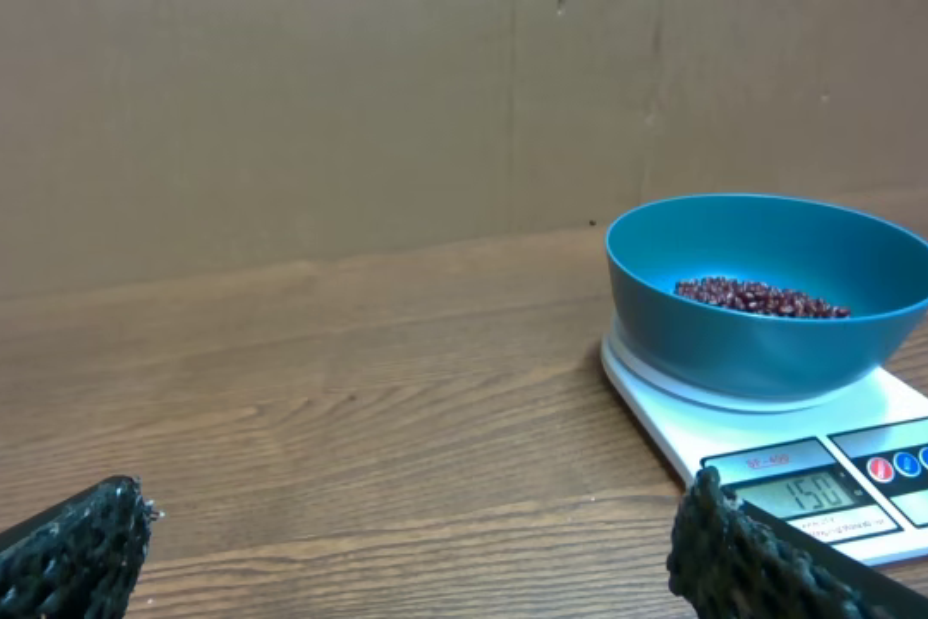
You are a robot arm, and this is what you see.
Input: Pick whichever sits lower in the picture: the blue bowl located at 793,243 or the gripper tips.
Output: the gripper tips
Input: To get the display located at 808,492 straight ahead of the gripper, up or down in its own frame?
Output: down
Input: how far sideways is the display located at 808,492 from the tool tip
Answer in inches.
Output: 7.5 inches to the right
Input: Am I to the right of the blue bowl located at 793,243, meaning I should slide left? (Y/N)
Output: N
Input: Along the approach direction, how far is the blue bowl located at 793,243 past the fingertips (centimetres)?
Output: approx. 28.5 centimetres
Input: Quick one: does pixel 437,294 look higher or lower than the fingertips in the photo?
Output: higher
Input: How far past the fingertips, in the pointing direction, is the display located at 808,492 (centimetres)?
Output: approx. 13.4 centimetres
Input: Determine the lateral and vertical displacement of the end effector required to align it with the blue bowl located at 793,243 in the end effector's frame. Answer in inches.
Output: 9.9 inches to the right, then 2.0 inches down
